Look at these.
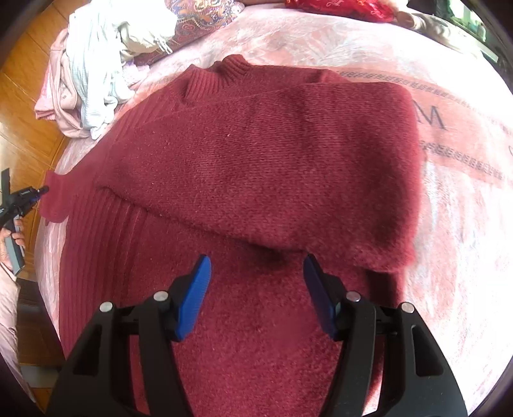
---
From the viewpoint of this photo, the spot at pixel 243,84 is 20.1cm away.
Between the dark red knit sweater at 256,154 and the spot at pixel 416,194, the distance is 13.1cm.
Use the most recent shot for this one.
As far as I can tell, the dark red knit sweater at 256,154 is 16.4cm from the camera.
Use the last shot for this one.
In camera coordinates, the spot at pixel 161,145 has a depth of 20.8cm.
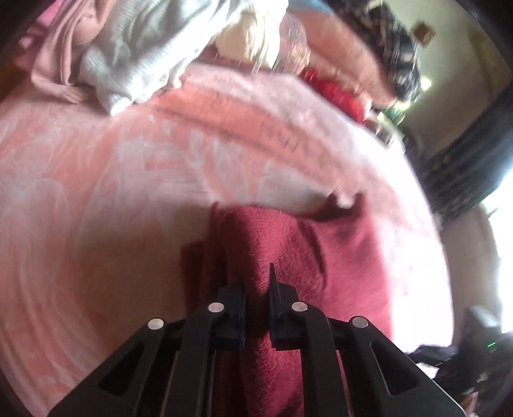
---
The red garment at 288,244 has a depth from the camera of 15.7cm.
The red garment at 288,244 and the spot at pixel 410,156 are 236.7cm apart.
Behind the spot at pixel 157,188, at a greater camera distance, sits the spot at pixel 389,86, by 34.9cm.
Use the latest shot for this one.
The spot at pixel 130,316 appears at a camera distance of 12.6cm.
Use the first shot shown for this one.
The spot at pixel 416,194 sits 10.2cm from the camera.
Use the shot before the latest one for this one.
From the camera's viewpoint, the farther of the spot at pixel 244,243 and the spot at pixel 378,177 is the spot at pixel 244,243.
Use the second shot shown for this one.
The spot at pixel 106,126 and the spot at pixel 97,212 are 13.7cm apart.
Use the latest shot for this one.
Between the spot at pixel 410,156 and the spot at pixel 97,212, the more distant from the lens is the spot at pixel 410,156.
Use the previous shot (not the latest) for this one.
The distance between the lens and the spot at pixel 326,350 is 10.3cm.
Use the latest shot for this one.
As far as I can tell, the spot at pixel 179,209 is 19.0cm from the camera.
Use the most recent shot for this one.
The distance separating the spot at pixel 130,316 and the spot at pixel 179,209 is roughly 11.5cm.
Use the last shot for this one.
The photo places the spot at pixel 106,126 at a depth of 19.1cm.
